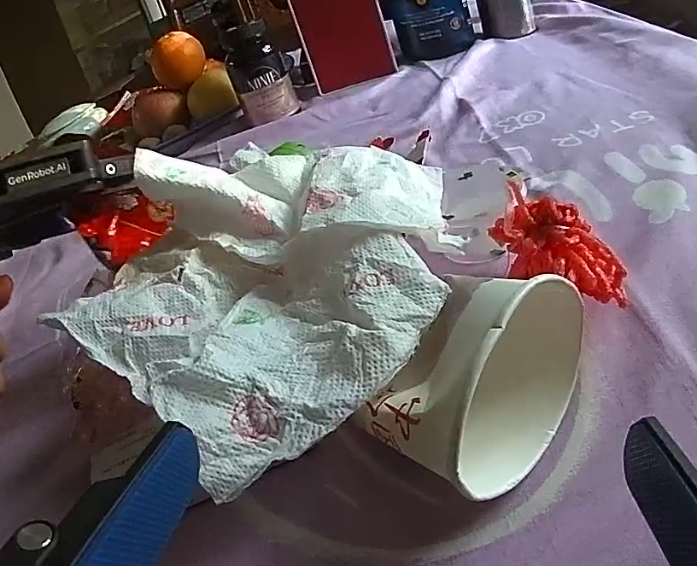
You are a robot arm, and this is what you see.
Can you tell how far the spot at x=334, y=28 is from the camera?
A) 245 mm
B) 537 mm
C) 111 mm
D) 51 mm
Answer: B
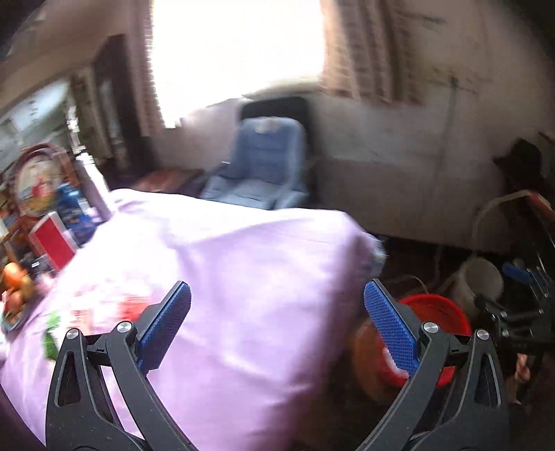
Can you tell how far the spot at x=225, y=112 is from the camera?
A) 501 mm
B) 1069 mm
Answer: B
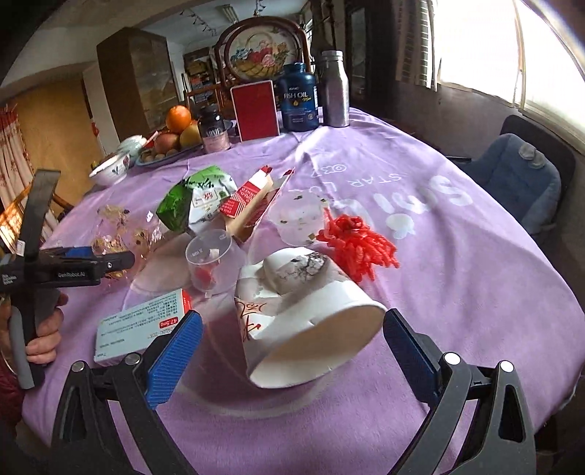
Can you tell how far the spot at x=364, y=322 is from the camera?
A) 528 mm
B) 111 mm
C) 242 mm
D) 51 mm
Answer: B
